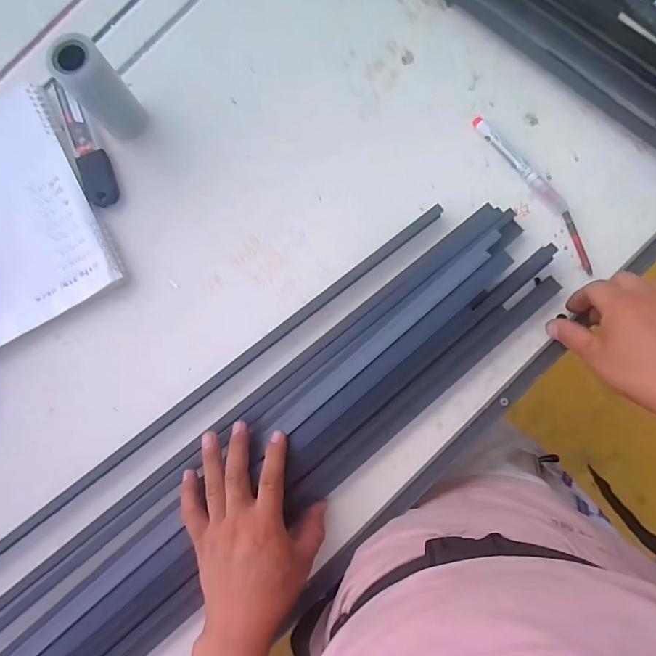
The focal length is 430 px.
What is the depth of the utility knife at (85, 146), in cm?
48.4
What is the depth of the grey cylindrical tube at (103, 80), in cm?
43.7
